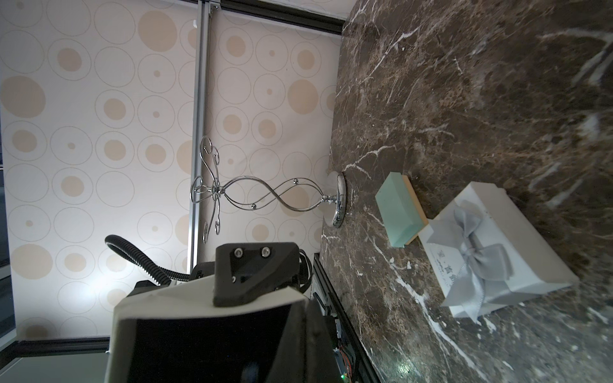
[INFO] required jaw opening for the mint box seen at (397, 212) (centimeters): 5.2
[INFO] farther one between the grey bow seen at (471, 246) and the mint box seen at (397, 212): mint box
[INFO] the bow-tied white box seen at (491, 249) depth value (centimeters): 14.7
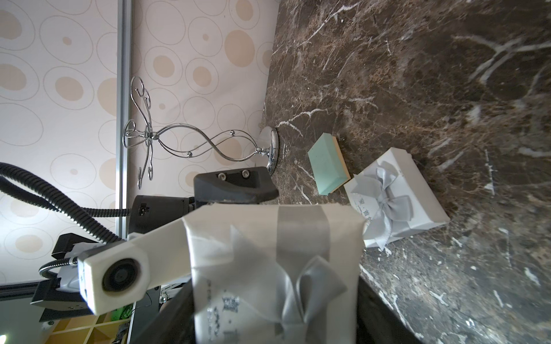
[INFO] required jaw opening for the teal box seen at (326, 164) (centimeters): 5.3
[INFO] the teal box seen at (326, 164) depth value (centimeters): 29.7
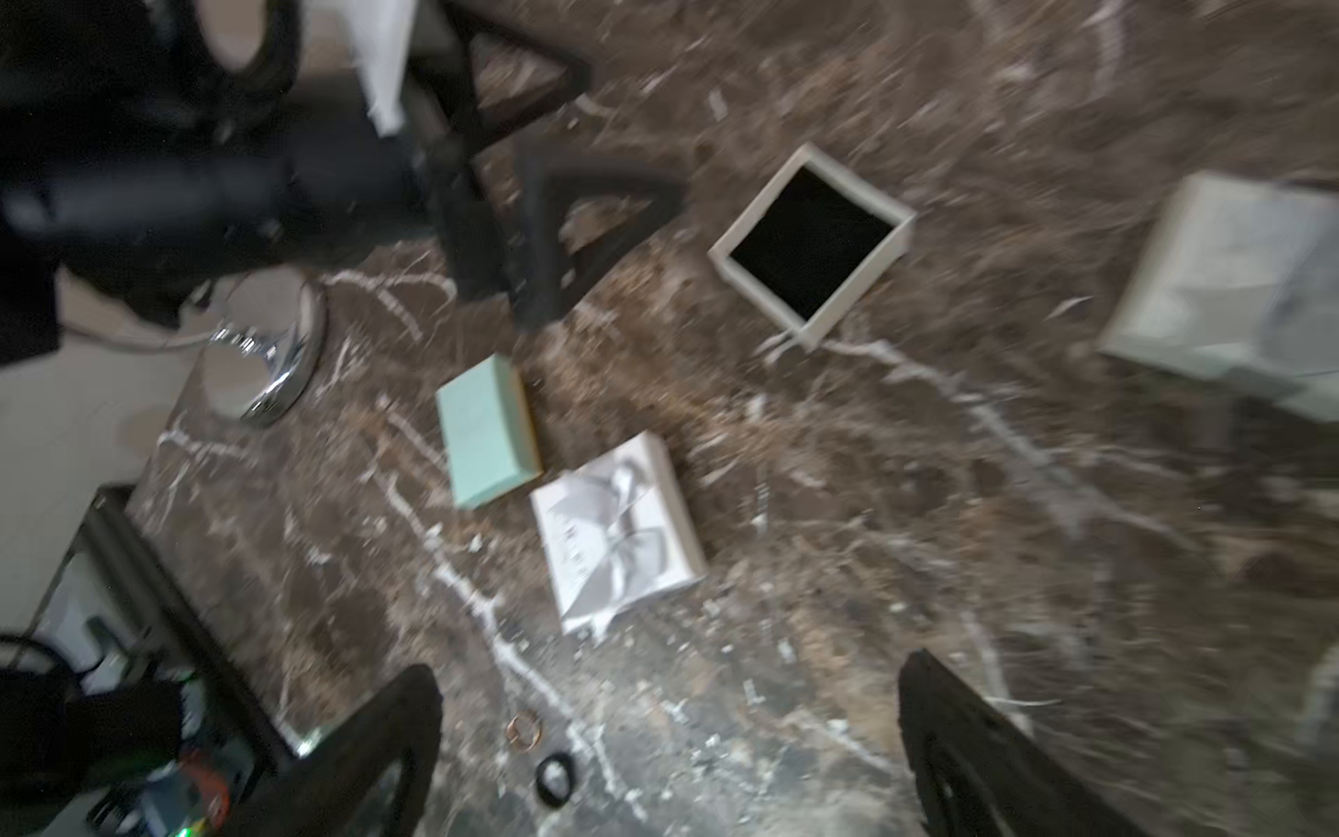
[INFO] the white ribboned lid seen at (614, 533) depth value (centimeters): 23.6
